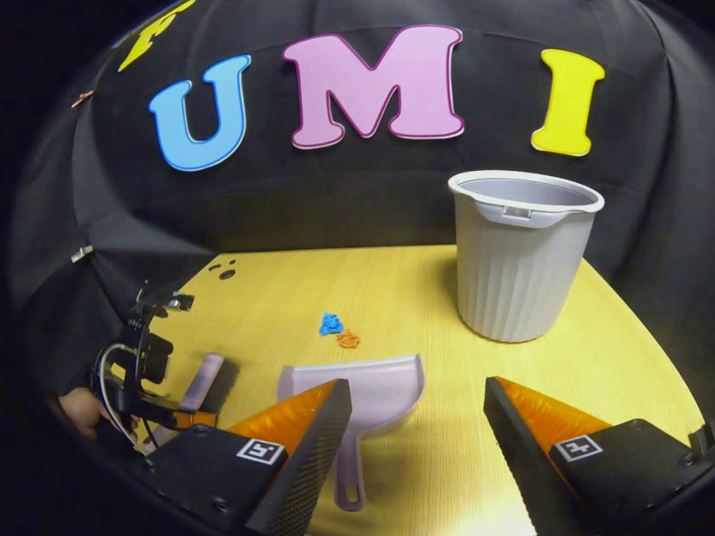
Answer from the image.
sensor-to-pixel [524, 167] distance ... 46.9 centimetres
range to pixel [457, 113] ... 43.1 centimetres
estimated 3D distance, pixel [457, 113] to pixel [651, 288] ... 78.0 centimetres
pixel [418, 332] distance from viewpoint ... 42.1 centimetres
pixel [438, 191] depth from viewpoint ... 56.1 centimetres
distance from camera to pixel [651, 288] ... 44.6 centimetres
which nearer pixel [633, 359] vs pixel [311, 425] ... pixel [311, 425]
